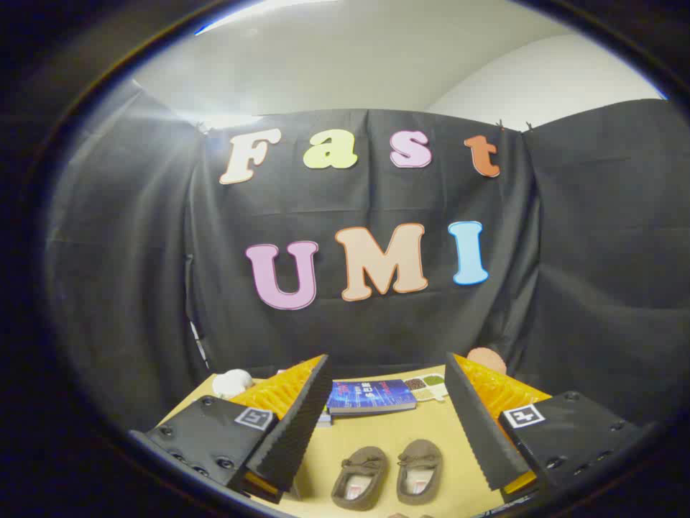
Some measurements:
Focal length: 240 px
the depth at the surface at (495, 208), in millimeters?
953 millimeters

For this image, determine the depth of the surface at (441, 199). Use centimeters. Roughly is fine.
97 centimeters

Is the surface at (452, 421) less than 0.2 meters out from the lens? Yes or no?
No

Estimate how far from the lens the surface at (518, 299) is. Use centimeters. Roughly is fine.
89 centimeters

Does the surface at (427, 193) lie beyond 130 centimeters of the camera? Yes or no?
No

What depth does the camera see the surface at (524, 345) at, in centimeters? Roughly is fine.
87 centimeters

